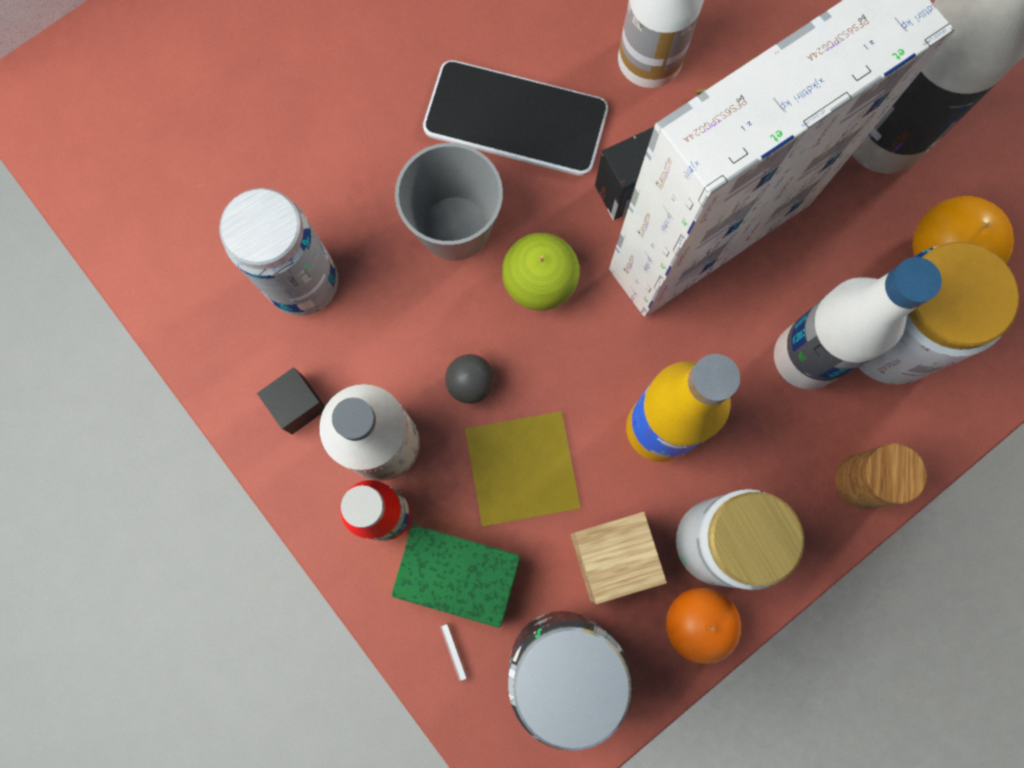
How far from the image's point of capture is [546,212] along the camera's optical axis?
0.85 meters

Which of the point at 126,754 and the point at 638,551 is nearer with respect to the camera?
the point at 638,551

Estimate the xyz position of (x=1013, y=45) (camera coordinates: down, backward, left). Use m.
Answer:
(-0.239, -0.659, -0.355)

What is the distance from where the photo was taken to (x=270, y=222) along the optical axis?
0.70 metres

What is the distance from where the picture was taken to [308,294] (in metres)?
0.78

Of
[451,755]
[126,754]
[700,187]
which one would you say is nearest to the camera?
[700,187]

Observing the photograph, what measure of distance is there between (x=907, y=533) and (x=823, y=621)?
0.658 ft

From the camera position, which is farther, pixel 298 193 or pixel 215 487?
pixel 215 487

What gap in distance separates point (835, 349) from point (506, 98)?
15.03 inches

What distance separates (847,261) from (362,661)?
3.292 feet

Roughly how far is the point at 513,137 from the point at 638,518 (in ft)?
1.20

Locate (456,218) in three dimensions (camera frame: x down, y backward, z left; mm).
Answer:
(-150, -847, 50)

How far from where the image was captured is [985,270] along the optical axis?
69.3 centimetres

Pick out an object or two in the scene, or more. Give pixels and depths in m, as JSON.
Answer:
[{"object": "phone", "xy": [516, 117], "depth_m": 0.860}, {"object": "jar", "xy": [741, 540], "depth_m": 0.662}]

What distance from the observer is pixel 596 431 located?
81.4 cm

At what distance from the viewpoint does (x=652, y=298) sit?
2.548ft

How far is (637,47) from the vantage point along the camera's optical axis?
2.686 ft

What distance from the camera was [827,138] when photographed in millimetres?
622
